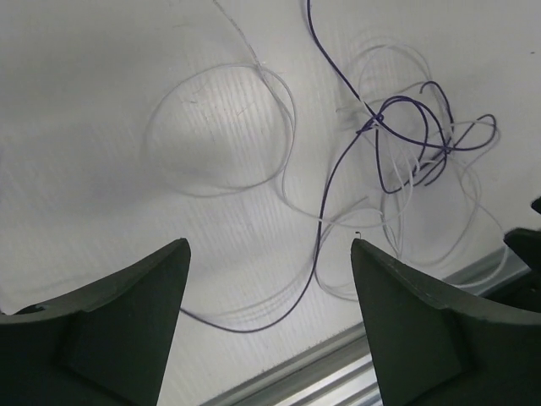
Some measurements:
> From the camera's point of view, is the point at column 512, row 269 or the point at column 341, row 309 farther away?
The point at column 512, row 269.
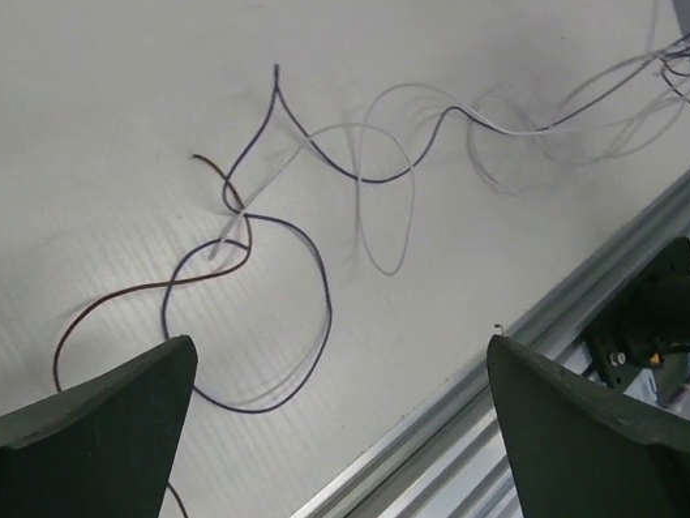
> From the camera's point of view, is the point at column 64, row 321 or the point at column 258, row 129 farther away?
The point at column 258, row 129.
